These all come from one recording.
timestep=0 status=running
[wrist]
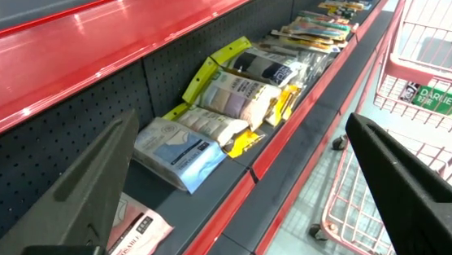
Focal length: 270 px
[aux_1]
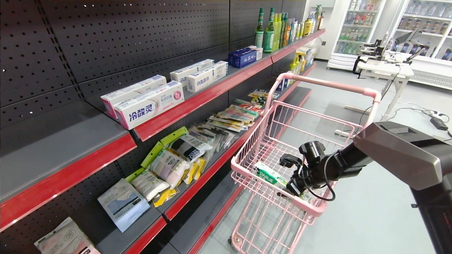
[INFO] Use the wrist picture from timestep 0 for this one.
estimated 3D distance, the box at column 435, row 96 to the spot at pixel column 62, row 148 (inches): 28.6
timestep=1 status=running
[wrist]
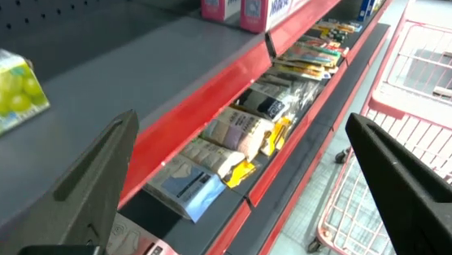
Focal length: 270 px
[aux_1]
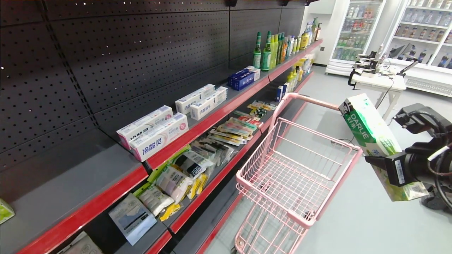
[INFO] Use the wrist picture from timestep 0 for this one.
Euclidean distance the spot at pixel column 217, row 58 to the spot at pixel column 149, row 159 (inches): 13.7
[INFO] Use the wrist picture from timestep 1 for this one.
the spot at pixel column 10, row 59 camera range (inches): 8.1
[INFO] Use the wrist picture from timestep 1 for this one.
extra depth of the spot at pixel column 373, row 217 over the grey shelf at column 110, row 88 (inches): 33.5
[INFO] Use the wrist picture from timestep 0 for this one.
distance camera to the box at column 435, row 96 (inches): 20.1
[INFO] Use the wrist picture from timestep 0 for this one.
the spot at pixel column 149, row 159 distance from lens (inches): 20.9
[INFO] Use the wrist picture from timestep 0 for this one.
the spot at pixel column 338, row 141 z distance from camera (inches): 48.0
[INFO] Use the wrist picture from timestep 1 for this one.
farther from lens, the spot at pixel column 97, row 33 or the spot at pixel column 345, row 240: spot at pixel column 345, row 240
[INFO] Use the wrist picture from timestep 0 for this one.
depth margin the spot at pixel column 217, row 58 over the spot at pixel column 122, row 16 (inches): 22.5
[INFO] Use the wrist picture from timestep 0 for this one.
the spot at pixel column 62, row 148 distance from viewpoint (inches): 19.8
